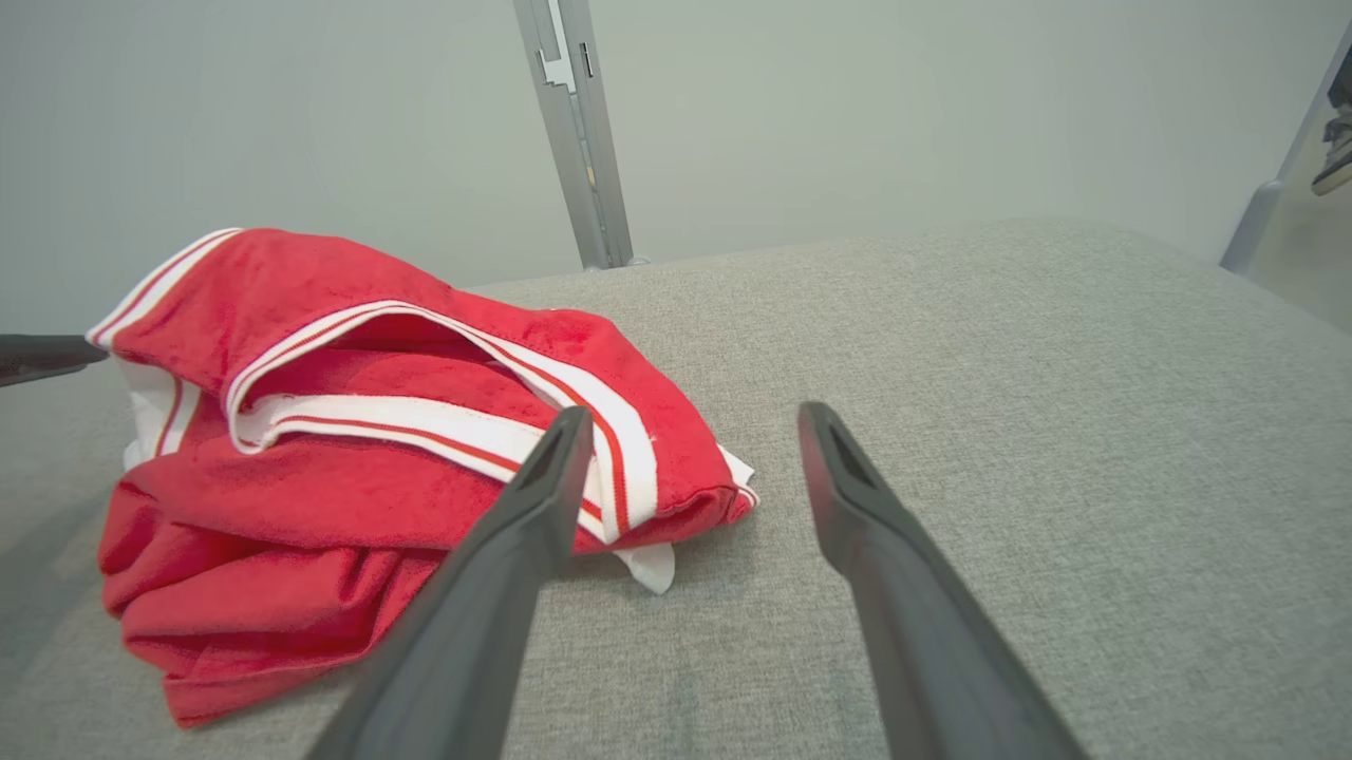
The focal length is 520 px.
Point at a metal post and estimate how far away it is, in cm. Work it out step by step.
Pixel: (576, 138)
Edge pixels: (548, 137), (610, 126)
Apparent size = √((610 - 548)² + (137 - 126)²) = 63 px
Real size ≈ 7.6 cm
Distance = focal length × real size / apparent size = 520 × 7.6 / 63 = 62.7 cm
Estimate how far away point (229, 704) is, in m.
0.158
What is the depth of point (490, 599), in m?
0.067
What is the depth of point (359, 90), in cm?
58.6
